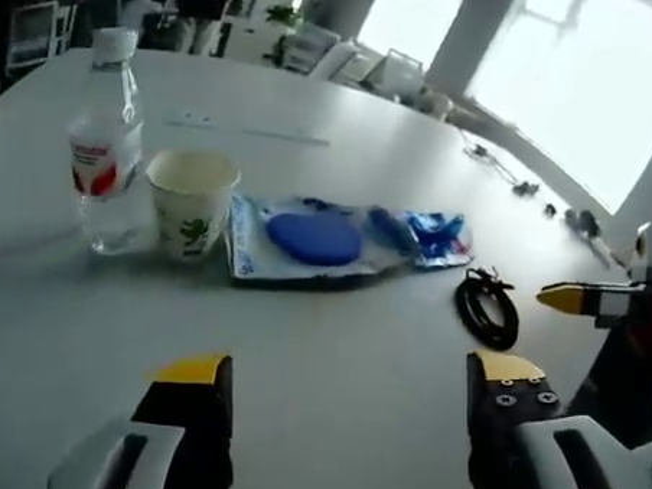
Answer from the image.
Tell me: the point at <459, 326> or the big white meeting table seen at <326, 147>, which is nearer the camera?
the point at <459, 326>
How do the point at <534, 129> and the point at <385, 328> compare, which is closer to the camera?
the point at <385, 328>
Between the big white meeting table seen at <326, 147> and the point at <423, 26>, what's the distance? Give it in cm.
approx. 339 cm
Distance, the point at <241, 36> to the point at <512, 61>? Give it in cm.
approx. 256 cm
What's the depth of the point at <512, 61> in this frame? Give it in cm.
approx. 191 cm
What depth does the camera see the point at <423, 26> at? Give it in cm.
approx. 274 cm
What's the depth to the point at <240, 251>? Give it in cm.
approx. 26 cm
